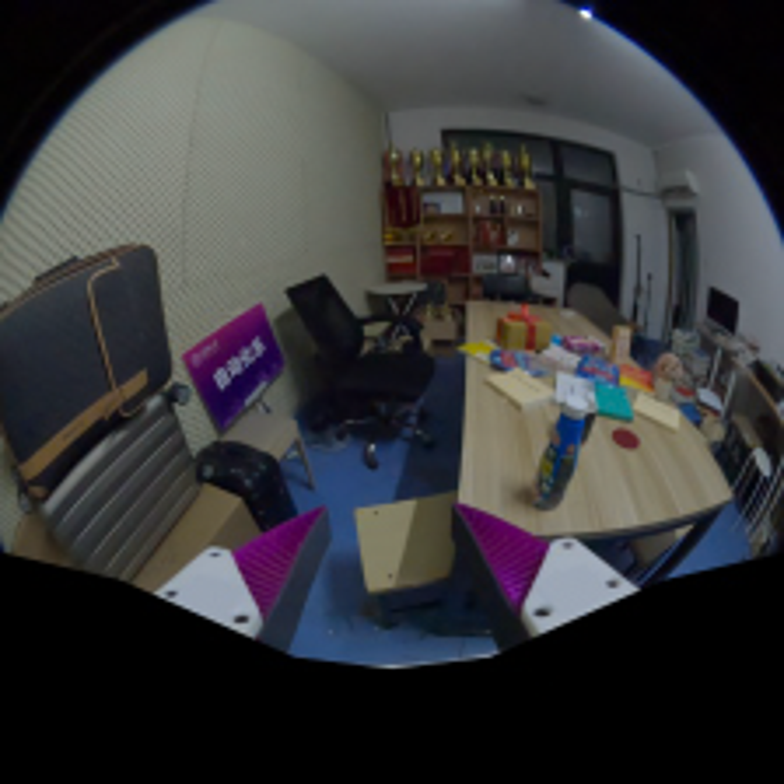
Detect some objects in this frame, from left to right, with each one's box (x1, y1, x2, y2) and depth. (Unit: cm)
1. purple sign board: [182, 304, 284, 430], 134.3 cm
2. black suitcase: [196, 441, 298, 532], 93.5 cm
3. wooden stool: [220, 410, 315, 490], 124.0 cm
4. black office chair: [287, 276, 434, 444], 154.4 cm
5. wooden bookshelf: [382, 186, 542, 304], 305.7 cm
6. gold trophy: [385, 147, 402, 186], 278.6 cm
7. black office chair: [483, 273, 542, 304], 246.3 cm
8. gift box with ribbon: [497, 304, 553, 350], 109.9 cm
9. dark red round coaster: [612, 427, 640, 448], 62.8 cm

